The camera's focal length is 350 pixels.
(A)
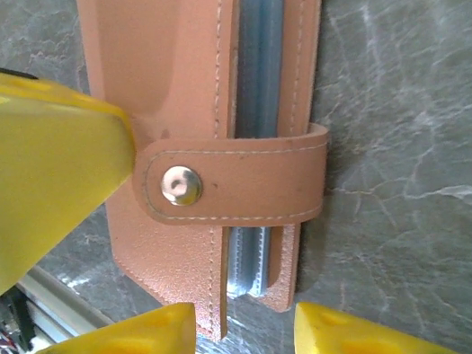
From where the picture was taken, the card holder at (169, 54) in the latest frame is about 8.9 centimeters away.
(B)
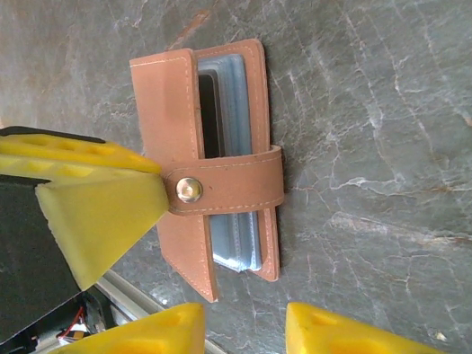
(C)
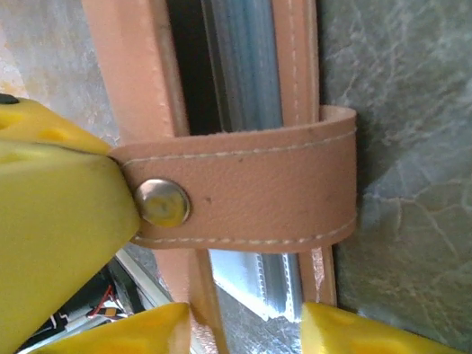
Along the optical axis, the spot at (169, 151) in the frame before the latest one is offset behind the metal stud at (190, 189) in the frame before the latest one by 2.4 centimeters.
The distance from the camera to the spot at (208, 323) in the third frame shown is 8.7 centimeters.
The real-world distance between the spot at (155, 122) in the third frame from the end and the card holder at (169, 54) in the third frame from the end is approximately 1.9 centimeters.
